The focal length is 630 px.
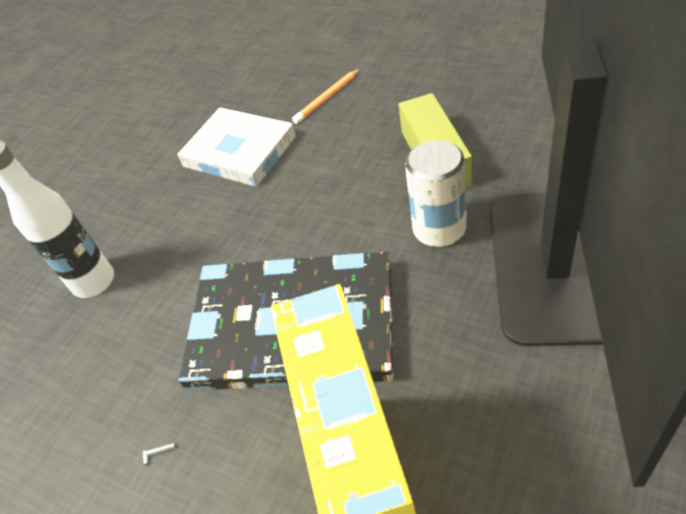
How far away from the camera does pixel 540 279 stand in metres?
0.720

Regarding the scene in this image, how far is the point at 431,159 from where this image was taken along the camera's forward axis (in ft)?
2.331

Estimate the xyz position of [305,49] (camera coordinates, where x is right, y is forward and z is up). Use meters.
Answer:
(-0.066, 1.115, 0.366)

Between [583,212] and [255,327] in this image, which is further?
[255,327]

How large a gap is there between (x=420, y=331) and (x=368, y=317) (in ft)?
0.202

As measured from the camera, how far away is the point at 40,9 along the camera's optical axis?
1.388m

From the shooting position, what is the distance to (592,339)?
66.3 cm

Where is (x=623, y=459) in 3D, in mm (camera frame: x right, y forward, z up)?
(261, 592, -189)

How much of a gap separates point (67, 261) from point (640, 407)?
0.645 metres

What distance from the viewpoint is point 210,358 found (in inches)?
27.88

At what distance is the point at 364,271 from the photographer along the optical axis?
749 mm

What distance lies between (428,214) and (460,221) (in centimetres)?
4.8

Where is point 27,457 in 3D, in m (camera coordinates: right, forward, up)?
(-0.348, 0.696, -0.221)

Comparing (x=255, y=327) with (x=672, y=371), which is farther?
(x=255, y=327)

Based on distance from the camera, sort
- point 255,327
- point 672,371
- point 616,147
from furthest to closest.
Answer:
point 255,327, point 616,147, point 672,371

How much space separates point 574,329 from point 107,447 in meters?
0.518

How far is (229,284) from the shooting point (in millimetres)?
772

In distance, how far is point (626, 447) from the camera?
1.669 feet

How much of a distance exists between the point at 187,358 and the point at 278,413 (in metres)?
0.124

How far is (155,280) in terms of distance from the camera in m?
0.829

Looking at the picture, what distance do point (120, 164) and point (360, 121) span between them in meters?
0.383

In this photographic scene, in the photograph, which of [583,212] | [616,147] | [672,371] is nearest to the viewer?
[672,371]
